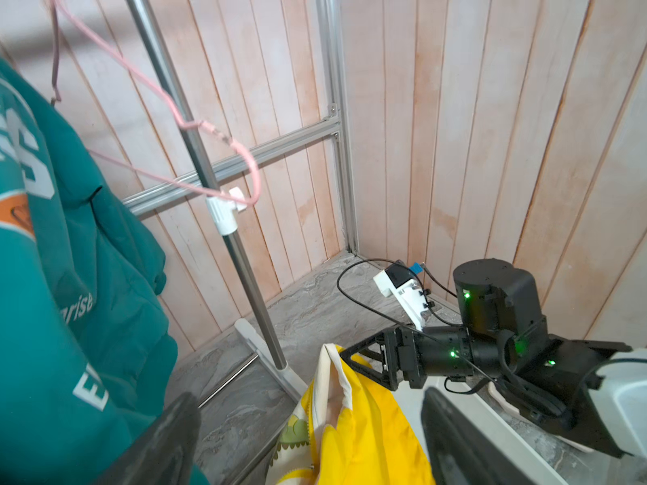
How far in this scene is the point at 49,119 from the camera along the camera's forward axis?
0.289m

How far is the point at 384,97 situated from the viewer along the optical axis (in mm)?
620

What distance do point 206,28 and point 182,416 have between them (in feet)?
2.037

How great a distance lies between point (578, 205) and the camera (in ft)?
1.481

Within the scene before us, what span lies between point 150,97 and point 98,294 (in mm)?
353

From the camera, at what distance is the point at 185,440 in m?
0.085

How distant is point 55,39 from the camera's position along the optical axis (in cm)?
38.8

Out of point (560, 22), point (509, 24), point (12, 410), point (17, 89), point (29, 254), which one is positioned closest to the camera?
point (12, 410)

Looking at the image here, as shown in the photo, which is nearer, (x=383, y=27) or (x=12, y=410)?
(x=12, y=410)

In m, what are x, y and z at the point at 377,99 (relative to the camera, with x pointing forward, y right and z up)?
(0.635, 0.122, 0.305)

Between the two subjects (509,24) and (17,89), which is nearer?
(17,89)

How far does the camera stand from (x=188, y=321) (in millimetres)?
643

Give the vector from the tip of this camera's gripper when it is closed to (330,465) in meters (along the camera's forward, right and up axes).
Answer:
(0.176, 0.012, -0.158)

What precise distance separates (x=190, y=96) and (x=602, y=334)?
0.857m

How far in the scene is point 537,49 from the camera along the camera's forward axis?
410 mm

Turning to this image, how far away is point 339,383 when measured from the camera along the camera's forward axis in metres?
0.339

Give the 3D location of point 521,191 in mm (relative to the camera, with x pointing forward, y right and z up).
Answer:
(504, 350, 84)

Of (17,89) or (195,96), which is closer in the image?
(17,89)

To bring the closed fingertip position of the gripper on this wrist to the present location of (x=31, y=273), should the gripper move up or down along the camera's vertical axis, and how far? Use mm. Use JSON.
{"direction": "up", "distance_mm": 35}

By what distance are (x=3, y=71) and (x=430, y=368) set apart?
552 mm

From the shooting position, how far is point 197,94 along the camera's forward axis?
52.6 cm

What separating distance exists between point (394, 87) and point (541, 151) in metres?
0.296

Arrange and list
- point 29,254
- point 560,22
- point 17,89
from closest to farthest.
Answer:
point 29,254 < point 17,89 < point 560,22

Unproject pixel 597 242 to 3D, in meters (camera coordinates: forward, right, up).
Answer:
(0.452, 0.432, 0.000)

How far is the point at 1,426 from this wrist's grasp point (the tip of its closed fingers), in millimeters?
166

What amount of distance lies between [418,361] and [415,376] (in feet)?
0.056

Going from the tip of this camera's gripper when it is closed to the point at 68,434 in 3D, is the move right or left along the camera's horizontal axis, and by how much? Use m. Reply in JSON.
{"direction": "left", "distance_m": 0.144}
